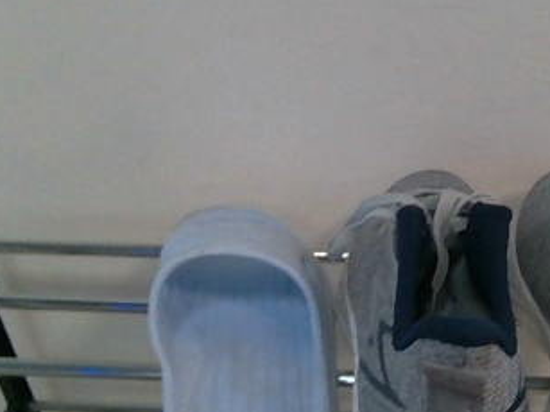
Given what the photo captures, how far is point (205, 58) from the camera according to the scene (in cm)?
46.7

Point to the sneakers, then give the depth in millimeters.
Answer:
(466,375), 215 millimeters

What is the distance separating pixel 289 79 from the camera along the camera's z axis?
0.466 m

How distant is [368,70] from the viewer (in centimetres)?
45.5

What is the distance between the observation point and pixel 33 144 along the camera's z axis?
1.690ft

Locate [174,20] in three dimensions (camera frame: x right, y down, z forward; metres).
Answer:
(-0.058, -0.111, 0.458)

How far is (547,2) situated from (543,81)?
4.8cm

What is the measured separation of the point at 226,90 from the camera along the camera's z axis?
0.476 metres

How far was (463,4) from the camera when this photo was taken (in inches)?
16.74

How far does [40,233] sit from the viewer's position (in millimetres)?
551

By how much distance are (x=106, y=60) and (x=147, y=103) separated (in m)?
0.035

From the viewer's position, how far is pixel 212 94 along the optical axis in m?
0.479

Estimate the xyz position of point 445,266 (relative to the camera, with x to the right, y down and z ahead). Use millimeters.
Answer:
(77, 27, 315)

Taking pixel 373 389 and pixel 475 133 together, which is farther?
pixel 475 133

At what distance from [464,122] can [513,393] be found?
265 mm

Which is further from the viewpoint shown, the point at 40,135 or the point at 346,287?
the point at 40,135

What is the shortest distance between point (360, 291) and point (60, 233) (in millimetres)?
288

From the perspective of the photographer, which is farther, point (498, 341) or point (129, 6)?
point (129, 6)
